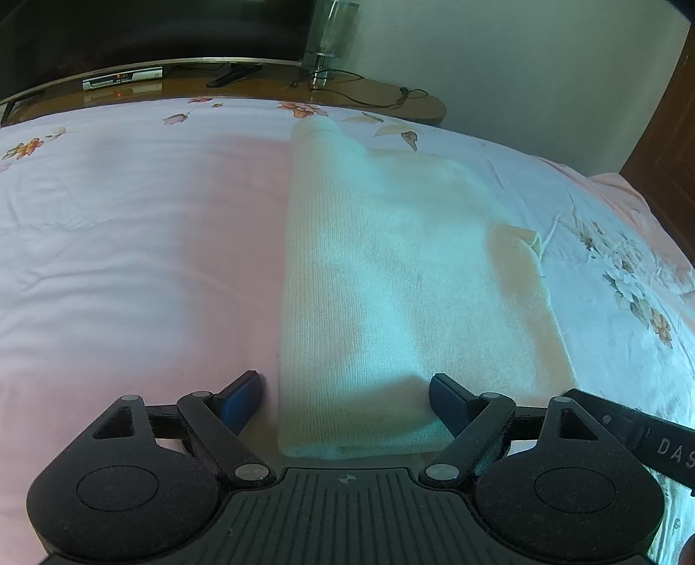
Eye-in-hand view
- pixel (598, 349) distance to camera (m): 0.23
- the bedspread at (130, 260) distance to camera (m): 0.16
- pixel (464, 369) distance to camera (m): 0.16
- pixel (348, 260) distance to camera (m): 0.15
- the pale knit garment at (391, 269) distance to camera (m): 0.17
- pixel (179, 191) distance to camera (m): 0.21
